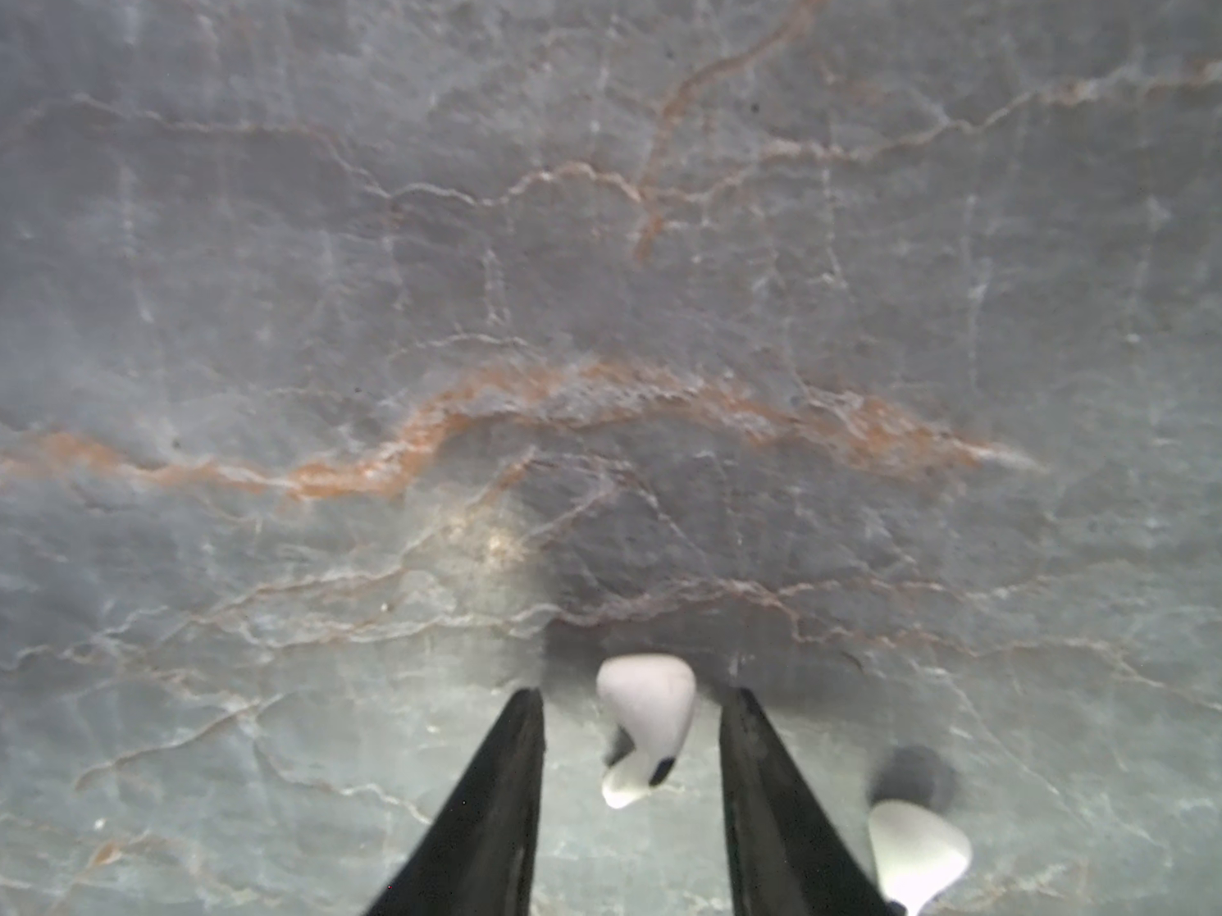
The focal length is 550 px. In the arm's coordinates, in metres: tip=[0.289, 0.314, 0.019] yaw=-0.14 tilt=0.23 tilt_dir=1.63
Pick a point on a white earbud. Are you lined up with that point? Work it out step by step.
White earbud: pixel (646, 685)
Spot straight below the gripper: (629, 715)
Offset right in the picture ≈ 0.002 m
Offset up in the picture ≈ 0.004 m
Picture right, in the arm's axes = (cos(yaw), sin(yaw)) = (cos(-0.14), sin(-0.14)) = (0.990, -0.140)
Picture up, in the arm's axes = (-sin(yaw), cos(yaw)) = (0.140, 0.990)
Move = offset right × picture right + offset up × picture up = 0.002 × (0.990, -0.140) + 0.004 × (0.140, 0.990) = (0.003, 0.004) m
New position = tip + move = (0.289, 0.314) + (0.003, 0.004) = (0.292, 0.318) m
Length of the move = √(0.003² + 0.004²) = 0.005 m
Lined up (within 0.02 m)? 0.005 < 0.02, so yes
